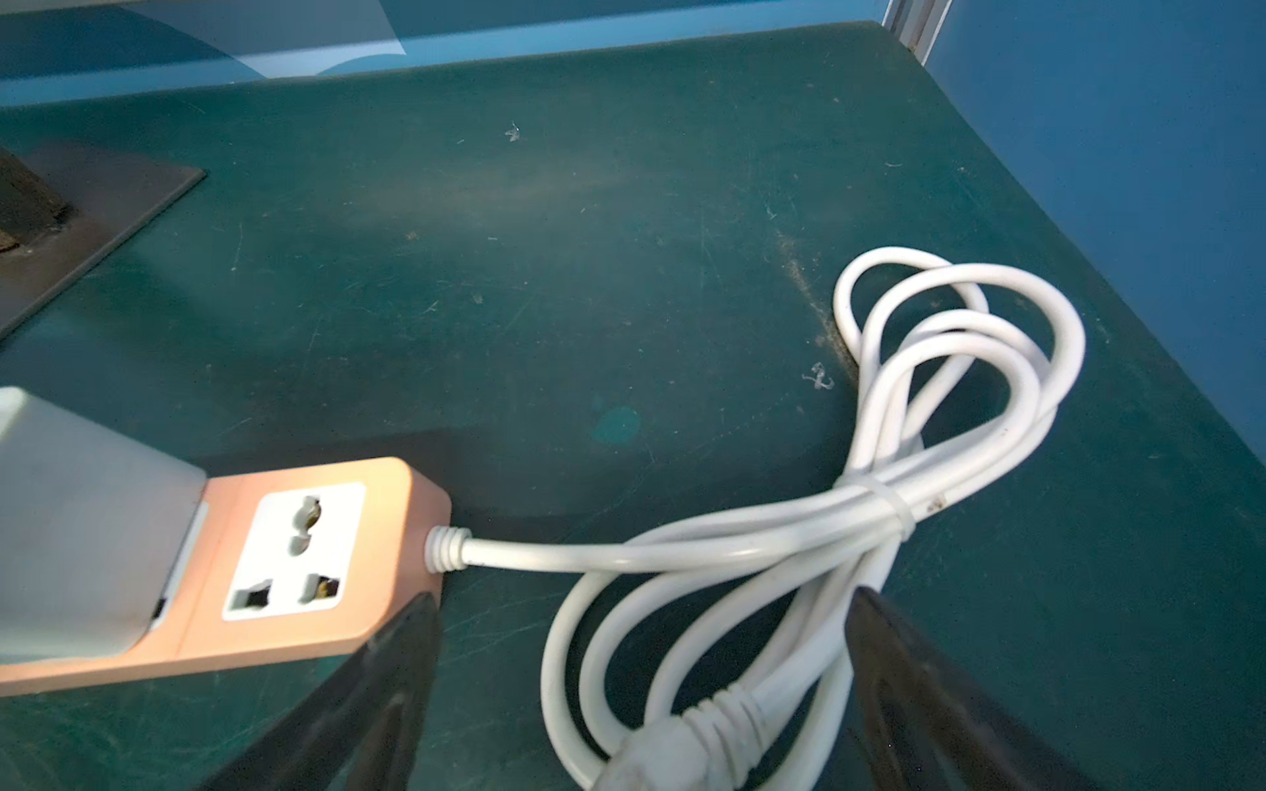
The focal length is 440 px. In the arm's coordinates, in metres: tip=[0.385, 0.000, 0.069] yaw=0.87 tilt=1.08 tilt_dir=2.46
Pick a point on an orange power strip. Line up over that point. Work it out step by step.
Orange power strip: pixel (308, 548)
Where the gripper would land: (641, 652)
Offset right in the image ~ -0.104 m
Offset up in the image ~ 0.023 m
Image right, in the arm's axes = (cos(yaw), sin(yaw)) = (cos(0.87), sin(0.87)) = (0.645, 0.764)
Image up, in the arm's axes = (-sin(yaw), cos(yaw)) = (-0.764, 0.645)
Move = offset right * image right + offset up * image up = -0.104 * (0.645, 0.764) + 0.023 * (-0.764, 0.645) = (-0.085, -0.065) m
Target = tip + move = (0.385, 0.000) + (-0.085, -0.065) = (0.300, -0.065) m
Distance to move = sqrt((-0.085)**2 + (-0.065)**2) = 0.107 m
Lined up before moving (within 0.02 m)? 0.107 >= 0.02, so no
